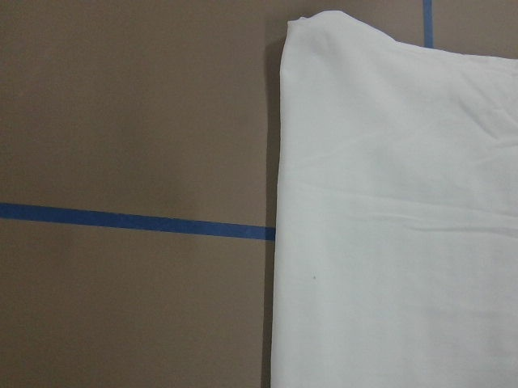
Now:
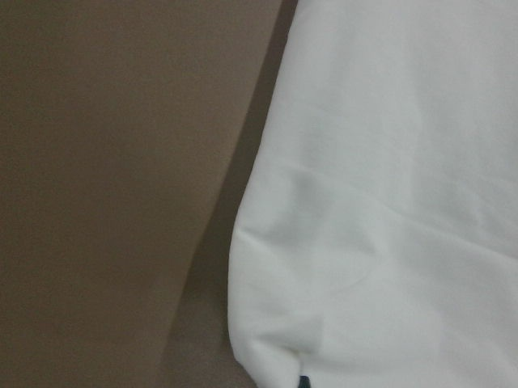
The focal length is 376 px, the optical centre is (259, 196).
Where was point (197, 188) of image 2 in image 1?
out of view
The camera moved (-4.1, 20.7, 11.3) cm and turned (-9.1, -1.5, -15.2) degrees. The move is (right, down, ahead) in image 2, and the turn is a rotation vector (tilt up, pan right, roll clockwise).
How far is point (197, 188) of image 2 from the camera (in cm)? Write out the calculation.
In image 1: out of view, so can't triangulate
Estimated depth ≈ 16.3 cm
